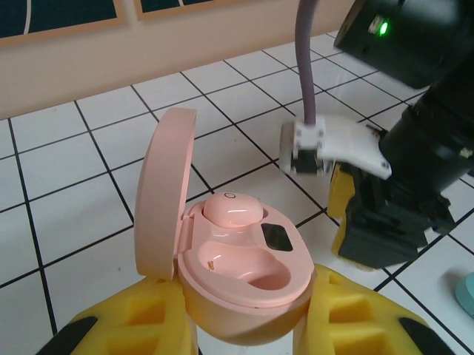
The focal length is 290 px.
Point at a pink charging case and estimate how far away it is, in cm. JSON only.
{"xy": [239, 257], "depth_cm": 8.5}
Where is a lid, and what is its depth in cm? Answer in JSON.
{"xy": [164, 180], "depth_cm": 6.5}
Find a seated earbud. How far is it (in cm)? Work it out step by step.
Position in the image: (227, 210)
Edges: (204, 210), (263, 210)
Apparent size = 263 - 204 = 59 px
Actual size ~ 2.1 cm
Distance from the camera = focal length * actual size / apparent size = 290 * 2.1 / 59 = 10.3 cm
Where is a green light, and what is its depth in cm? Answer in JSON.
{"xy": [384, 27], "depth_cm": 15.2}
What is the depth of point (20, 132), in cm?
44.0
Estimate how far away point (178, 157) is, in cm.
6.9
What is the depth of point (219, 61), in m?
0.63
